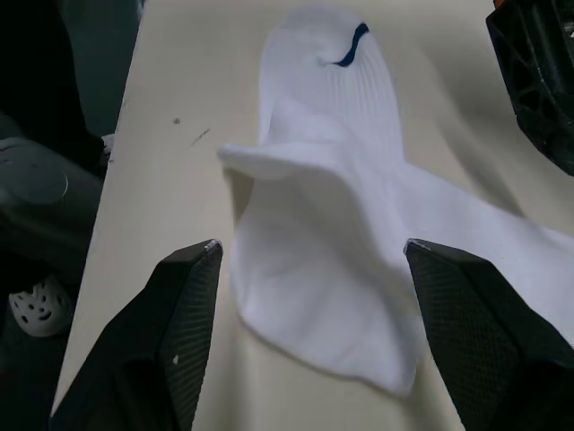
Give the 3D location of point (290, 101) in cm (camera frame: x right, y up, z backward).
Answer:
(0.2, 6.4, -19.9)

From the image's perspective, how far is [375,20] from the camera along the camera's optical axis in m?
0.265

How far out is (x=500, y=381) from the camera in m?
0.062

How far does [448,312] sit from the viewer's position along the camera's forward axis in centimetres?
7.9

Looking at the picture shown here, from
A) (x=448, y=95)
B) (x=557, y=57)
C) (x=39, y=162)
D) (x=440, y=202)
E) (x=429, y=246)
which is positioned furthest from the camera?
(x=39, y=162)

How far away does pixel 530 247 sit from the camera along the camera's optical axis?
16.2cm

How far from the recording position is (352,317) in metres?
0.132

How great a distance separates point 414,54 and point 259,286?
204 millimetres

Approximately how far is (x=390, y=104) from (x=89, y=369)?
20.2 centimetres

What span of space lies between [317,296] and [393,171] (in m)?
0.079

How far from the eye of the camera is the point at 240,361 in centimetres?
12.2

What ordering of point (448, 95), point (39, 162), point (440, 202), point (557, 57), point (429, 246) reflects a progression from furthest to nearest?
point (39, 162)
point (448, 95)
point (440, 202)
point (557, 57)
point (429, 246)

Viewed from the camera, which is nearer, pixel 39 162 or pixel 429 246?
pixel 429 246

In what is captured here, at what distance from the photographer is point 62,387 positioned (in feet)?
0.366

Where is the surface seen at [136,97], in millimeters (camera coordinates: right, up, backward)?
(-83, 65, -193)

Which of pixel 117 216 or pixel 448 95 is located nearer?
pixel 117 216

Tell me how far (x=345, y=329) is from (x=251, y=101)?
13.5 cm

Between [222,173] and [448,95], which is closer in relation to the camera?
[222,173]

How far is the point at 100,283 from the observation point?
5.24 inches

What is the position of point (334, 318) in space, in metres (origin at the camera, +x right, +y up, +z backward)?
(0.018, -0.039, -0.132)

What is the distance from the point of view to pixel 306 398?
0.117 meters

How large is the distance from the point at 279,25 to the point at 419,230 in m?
0.181

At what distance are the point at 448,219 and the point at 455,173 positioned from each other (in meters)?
0.033
